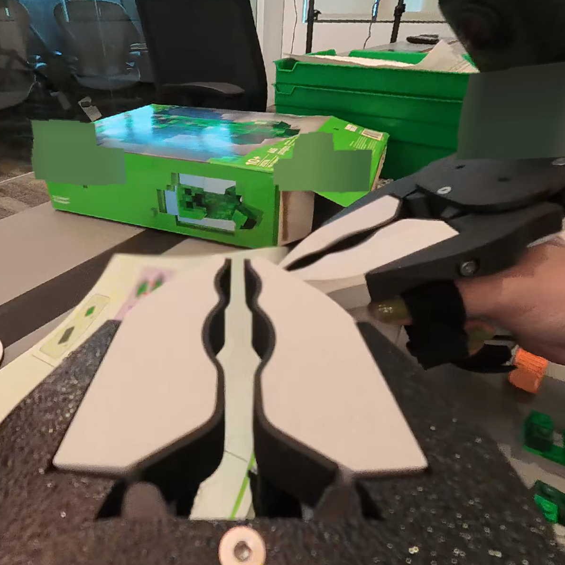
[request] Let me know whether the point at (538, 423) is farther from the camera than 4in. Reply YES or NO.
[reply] YES
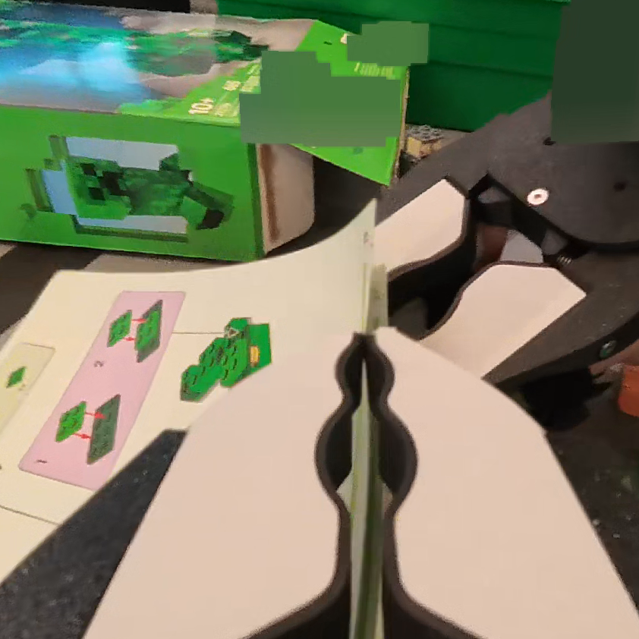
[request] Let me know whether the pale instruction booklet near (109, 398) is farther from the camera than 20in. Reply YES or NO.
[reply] NO
